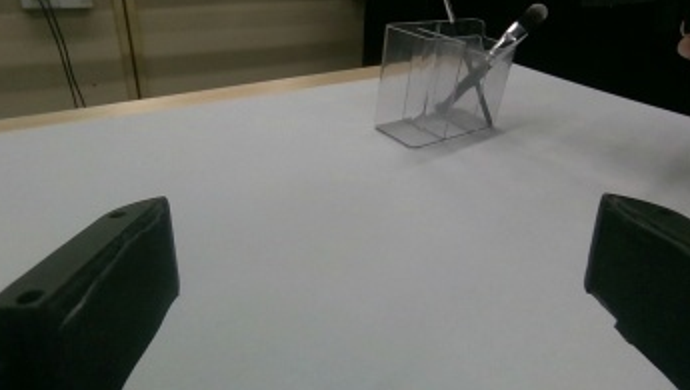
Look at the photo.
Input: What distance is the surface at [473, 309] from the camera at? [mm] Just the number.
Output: 233
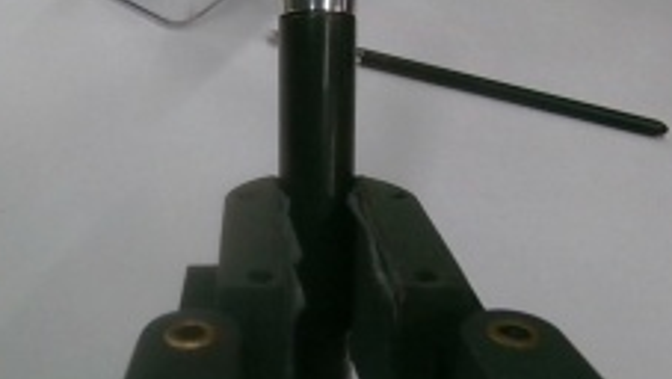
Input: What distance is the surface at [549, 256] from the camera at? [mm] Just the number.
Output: 197
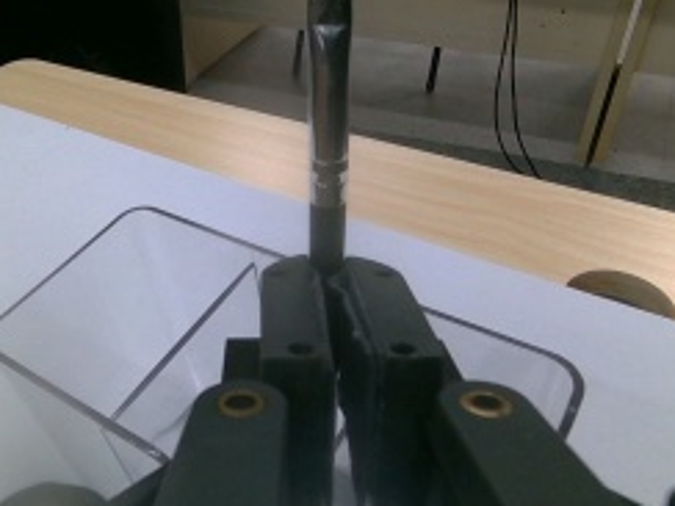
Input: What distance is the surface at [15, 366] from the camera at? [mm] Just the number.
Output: 132
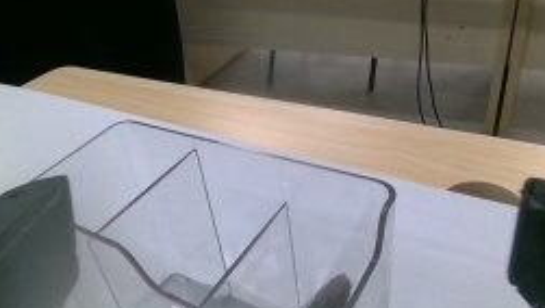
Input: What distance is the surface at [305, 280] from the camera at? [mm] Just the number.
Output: 194
